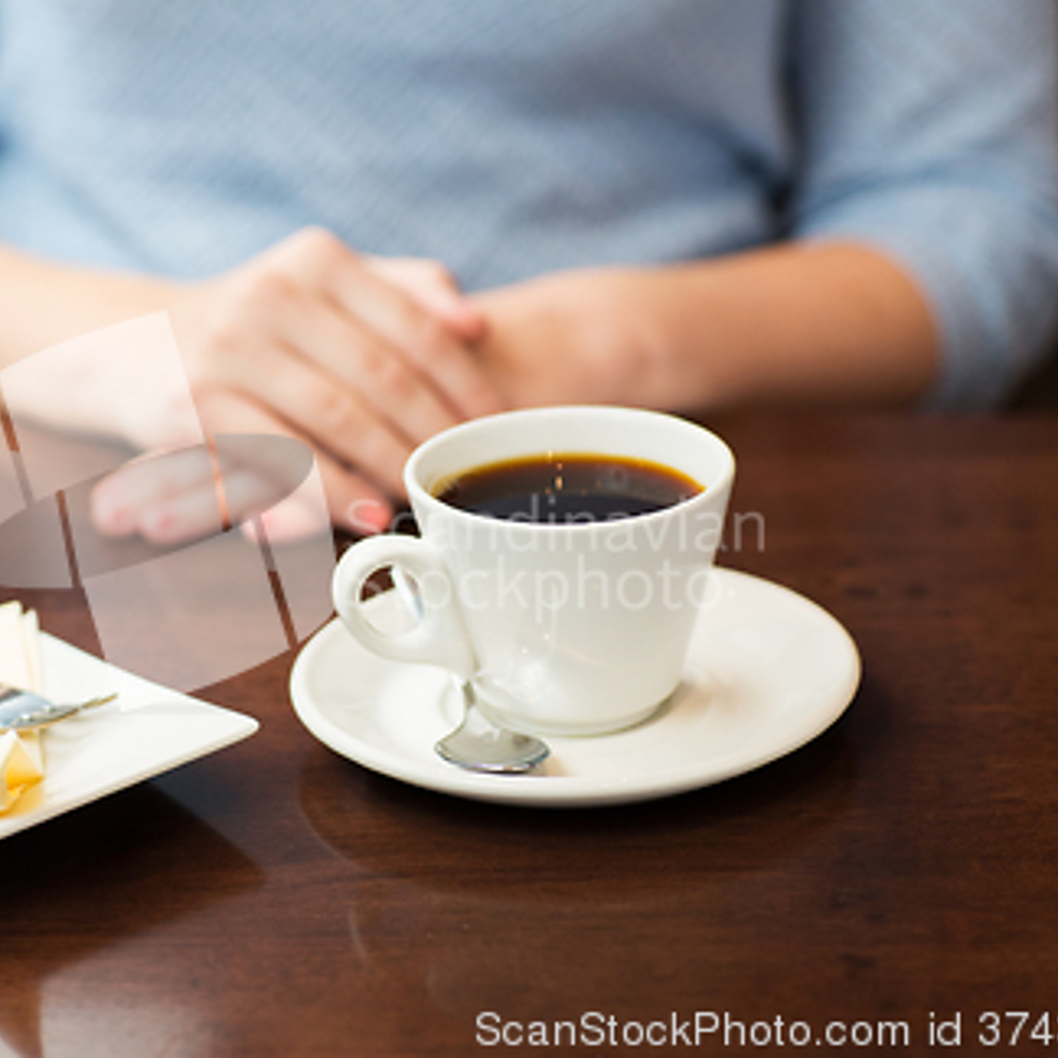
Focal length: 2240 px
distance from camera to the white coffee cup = 571 millimetres
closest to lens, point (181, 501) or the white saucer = the white saucer
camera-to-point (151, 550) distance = 743 millimetres
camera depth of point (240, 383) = 800 millimetres
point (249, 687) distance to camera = 640 millimetres
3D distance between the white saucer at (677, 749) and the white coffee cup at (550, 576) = 60 millimetres
